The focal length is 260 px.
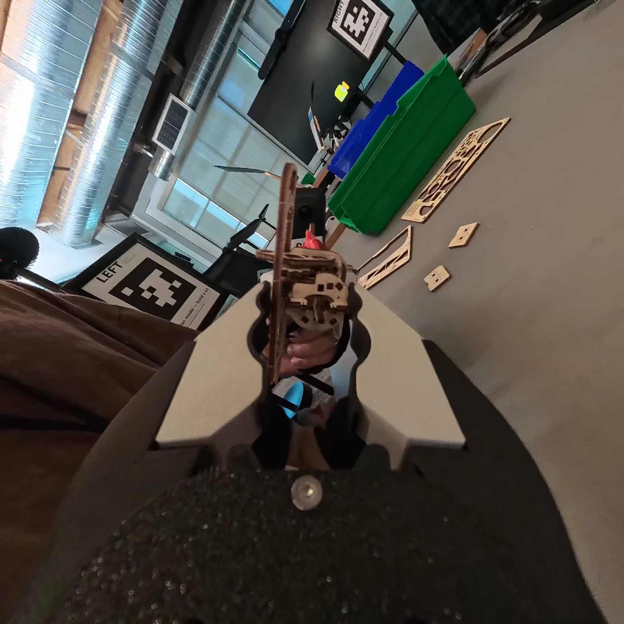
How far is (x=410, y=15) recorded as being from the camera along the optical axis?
3.873m

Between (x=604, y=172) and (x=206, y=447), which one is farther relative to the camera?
(x=604, y=172)

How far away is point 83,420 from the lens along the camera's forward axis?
0.794 ft

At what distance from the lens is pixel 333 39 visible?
2961mm

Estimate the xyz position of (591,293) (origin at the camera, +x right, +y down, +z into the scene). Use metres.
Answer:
(0.174, -0.012, 0.163)

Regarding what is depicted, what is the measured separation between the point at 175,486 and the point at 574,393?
194 mm

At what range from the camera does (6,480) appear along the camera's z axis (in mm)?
189

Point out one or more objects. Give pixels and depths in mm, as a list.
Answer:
- green bin (405,162): 480 mm

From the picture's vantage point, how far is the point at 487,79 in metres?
0.500

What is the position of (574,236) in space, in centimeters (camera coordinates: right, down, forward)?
(19.2, -5.6, 19.2)

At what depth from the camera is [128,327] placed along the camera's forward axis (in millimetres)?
386

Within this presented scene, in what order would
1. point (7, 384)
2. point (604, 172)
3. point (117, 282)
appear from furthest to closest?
point (117, 282)
point (7, 384)
point (604, 172)

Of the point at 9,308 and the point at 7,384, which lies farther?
the point at 9,308

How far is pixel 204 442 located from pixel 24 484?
9.65 inches

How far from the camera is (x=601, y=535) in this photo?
0.365ft

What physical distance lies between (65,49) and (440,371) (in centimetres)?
338.0

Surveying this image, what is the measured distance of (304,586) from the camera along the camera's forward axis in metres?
0.039

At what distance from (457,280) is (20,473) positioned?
40.5 centimetres
